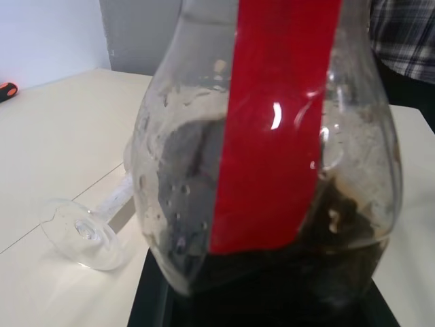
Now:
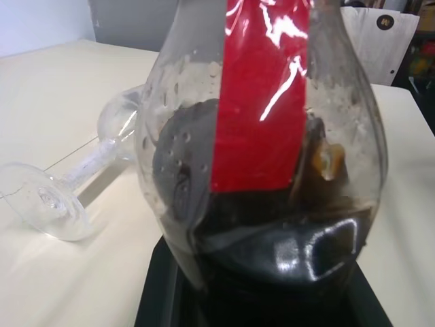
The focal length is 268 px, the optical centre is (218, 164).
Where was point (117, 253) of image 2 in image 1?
hidden
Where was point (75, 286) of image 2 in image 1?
[110, 315]
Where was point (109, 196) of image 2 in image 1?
[136, 224]
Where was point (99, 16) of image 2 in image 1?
[115, 46]
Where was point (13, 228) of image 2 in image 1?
[49, 258]
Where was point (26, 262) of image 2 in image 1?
[63, 291]
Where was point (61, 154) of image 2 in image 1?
[88, 183]
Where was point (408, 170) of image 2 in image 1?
[425, 192]
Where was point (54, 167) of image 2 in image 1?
[82, 197]
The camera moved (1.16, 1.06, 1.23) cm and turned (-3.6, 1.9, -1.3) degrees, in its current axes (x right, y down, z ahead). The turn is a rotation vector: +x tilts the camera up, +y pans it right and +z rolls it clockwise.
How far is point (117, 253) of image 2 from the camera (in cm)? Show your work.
Same point in image 1: hidden, so can't triangulate
Depth ≈ 19.6 cm
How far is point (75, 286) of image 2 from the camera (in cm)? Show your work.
Same point in image 1: (110, 315)
Lens distortion: small
Without the rotation = (110, 315) rotated by (3.6, -1.9, 1.3) degrees = (100, 293)
Disparity in x = 100 - 75 = 25 px
Pixels from centre = 100 - 218 = -118 px
Depth = (focal length × move right - pixels from centre × move ahead) / disparity = (268 × 1.16 - (-118) × 1.23) / 25 = (310.88 - (-145.14)) / 25 = 456.02 / 25 = 18.2 cm
